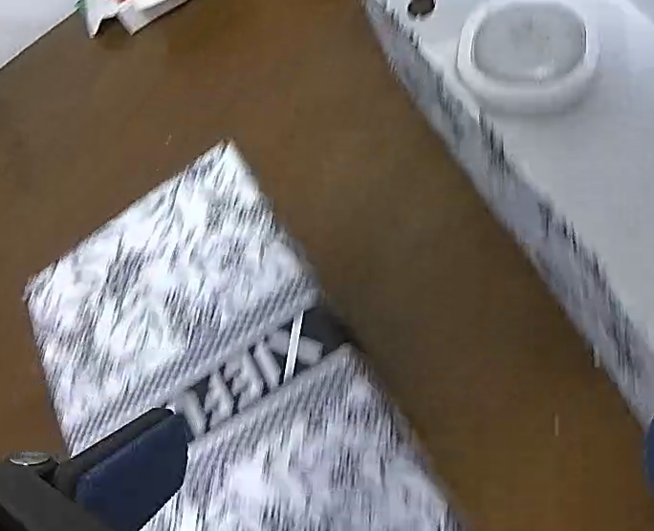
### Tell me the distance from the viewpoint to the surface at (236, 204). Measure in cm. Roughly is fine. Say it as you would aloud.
Thirty-eight centimetres

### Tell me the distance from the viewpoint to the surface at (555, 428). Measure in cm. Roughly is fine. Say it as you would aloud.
Thirty-one centimetres

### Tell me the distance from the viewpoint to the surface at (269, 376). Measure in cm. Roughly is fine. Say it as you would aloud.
Thirty-three centimetres

